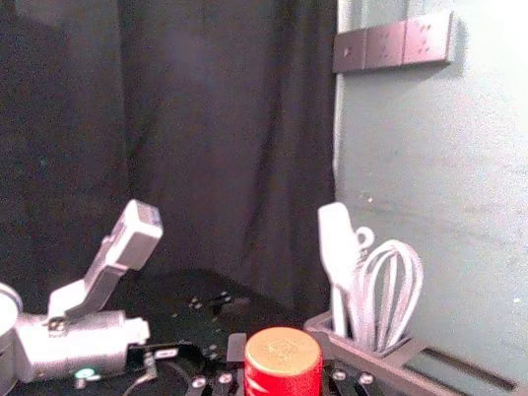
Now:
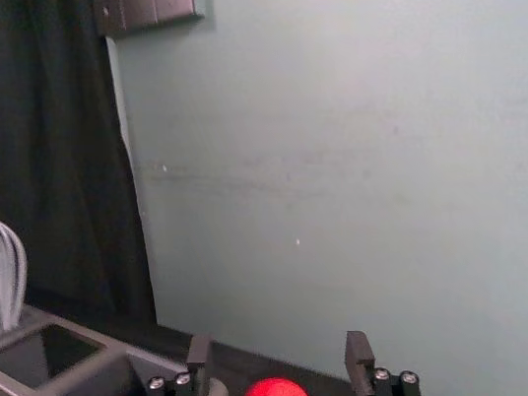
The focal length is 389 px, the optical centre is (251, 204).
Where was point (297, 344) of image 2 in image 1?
out of view
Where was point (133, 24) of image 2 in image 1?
[373, 65]
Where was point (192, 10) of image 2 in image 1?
[444, 57]
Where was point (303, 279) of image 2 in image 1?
[515, 340]
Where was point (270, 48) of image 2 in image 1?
[525, 101]
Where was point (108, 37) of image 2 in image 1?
[340, 74]
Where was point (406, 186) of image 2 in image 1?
out of view
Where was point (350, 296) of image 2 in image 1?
out of view
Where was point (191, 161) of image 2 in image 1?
[402, 197]
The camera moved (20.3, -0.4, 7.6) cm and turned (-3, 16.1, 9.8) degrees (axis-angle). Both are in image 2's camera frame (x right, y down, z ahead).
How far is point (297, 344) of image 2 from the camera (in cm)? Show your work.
Same point in image 1: out of view, so can't triangulate
Depth ≈ 81.6 cm
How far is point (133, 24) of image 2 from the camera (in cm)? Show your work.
Same point in image 1: (373, 65)
Lens distortion: small
With the camera's turn undone = (373, 65) rotated by (3, -16.1, -9.8) degrees = (235, 38)
Shift in x = 235 - 133 = 102 px
Pixels from centre = 235 - 251 = -16 px
Depth = (focal length · move right - pixels from centre · move ahead) / shift = (389 · 20.3 - (-16) · 7.6) / 102 = (7896.7 - (-121.6)) / 102 = 8018.3 / 102 = 78.6 cm
